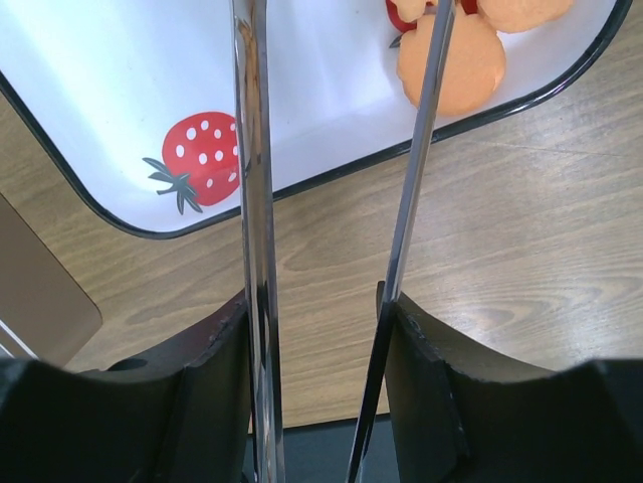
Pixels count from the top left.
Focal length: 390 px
### The orange cookie at 476,59, left of the hand or right of it?
right

### You're trying to reach the white strawberry-print tray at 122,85. Move left or right?
left

### Along the line the hand is pointing, how far ahead of the fingertips does the white strawberry-print tray lie?
10.0 cm

### how far away is the orange cookie at 476,59 from the camera in this shot
15.0 cm

